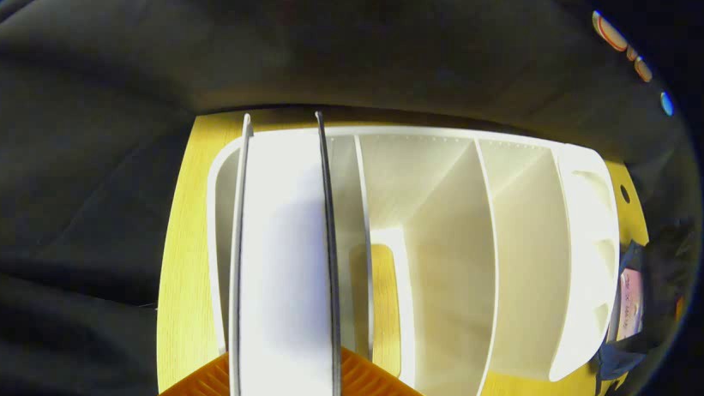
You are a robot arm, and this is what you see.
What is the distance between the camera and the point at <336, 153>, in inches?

7 inches.

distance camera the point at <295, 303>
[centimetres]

9 centimetres.

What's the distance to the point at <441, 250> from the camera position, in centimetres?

24 centimetres.

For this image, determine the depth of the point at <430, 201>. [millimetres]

253 millimetres.

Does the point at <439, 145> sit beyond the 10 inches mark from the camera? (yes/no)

No.

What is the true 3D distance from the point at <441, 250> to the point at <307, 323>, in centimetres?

18 centimetres.

